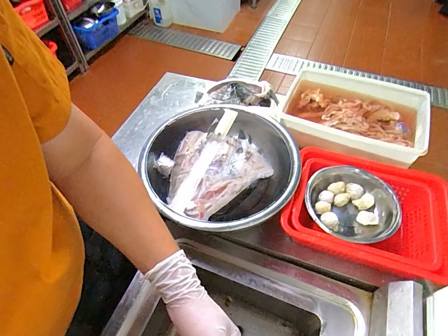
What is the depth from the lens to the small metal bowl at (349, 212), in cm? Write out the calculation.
Opposite edges: (305, 204), (400, 204)
True size parallel to the image plane ≈ 20.0 cm
Apparent size = 400 - 305 = 95 px
Focal length ≈ 290 px
Depth = focal length * true size / apparent size = 290 * 20.0 / 95 = 61.1 cm
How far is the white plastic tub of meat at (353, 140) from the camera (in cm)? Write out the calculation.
Opposite edges: (281, 105), (429, 135)
True size parallel to the image plane ≈ 40.1 cm
Apparent size = sqrt((429 - 281)^2 + (135 - 105)^2) = 151 px
Depth = focal length * true size / apparent size = 290 * 40.1 / 151 = 77.0 cm
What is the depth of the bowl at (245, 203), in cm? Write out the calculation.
Opposite edges: (137, 168), (301, 168)
True size parallel to the image plane ≈ 38.9 cm
Apparent size = 301 - 137 = 164 px
Depth = focal length * true size / apparent size = 290 * 38.9 / 164 = 68.8 cm
